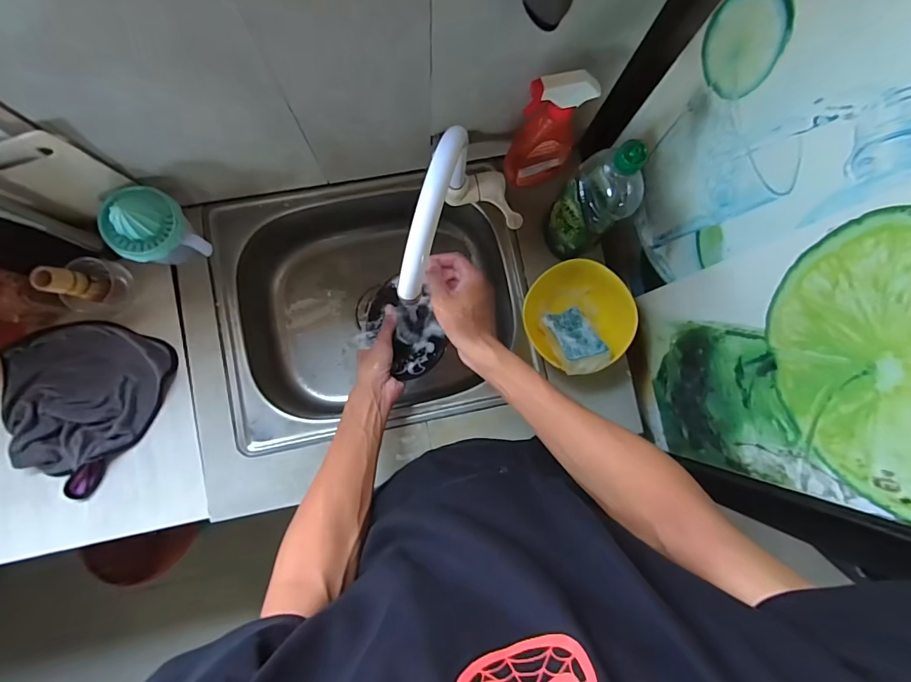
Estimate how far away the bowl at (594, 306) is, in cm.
65.6
